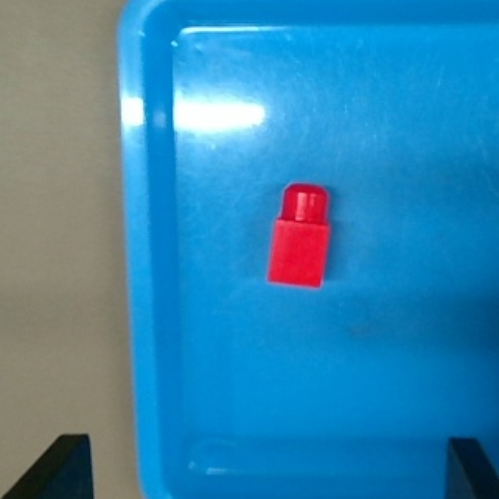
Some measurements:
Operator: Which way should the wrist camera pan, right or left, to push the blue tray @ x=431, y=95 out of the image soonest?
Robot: left
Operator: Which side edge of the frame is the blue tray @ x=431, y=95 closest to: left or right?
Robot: right
